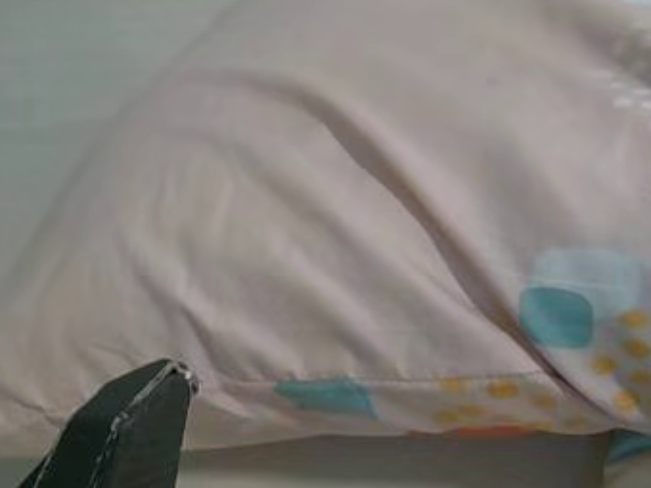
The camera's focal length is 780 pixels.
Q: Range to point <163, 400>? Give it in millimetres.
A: about 102 mm
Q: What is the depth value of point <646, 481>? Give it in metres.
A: about 0.314 m
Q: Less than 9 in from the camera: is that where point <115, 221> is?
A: no
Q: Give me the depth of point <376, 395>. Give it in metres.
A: about 0.280 m
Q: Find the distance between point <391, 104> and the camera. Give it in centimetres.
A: about 34.1 cm
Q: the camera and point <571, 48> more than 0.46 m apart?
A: no
